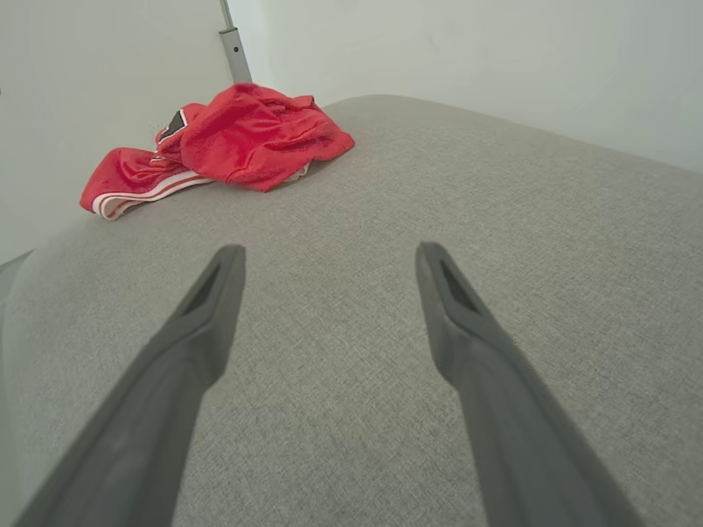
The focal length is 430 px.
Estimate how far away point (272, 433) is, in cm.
20.0
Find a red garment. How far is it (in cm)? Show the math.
Position in the image: (242, 141)
Endpoints: (84, 208), (320, 108)
Span in the image = sqrt((320 - 84)^2 + (208 - 108)^2) = 256 px
Real span: about 24.4 cm
Distance from the camera = focal length * real span / span in the image = 430 * 24.4 / 256 = 41.0 cm
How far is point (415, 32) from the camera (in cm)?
66.7
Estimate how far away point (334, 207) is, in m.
0.33
